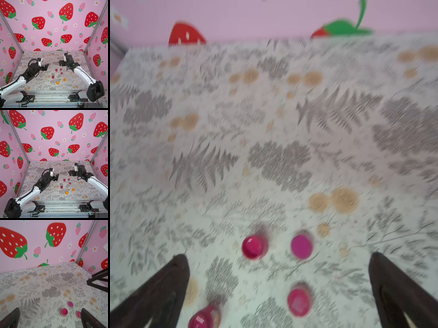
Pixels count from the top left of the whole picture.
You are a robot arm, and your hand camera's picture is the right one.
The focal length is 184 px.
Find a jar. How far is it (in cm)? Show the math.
Pixel: (253, 246)
Opposite edges: (241, 247), (268, 247)
Apparent size = 268 - 241 = 27 px
Real size ≈ 4.1 cm
Depth = focal length · real size / apparent size = 184 · 4.1 / 27 = 27.9 cm
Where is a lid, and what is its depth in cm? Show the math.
Pixel: (301, 246)
Opposite edges: (291, 249), (312, 244)
Apparent size = √((312 - 291)² + (249 - 244)²) = 22 px
Real size ≈ 3.3 cm
Depth = focal length · real size / apparent size = 184 · 3.3 / 22 = 27.6 cm
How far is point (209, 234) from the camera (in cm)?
31.6
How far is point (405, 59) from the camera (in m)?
0.356
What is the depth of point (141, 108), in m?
0.465
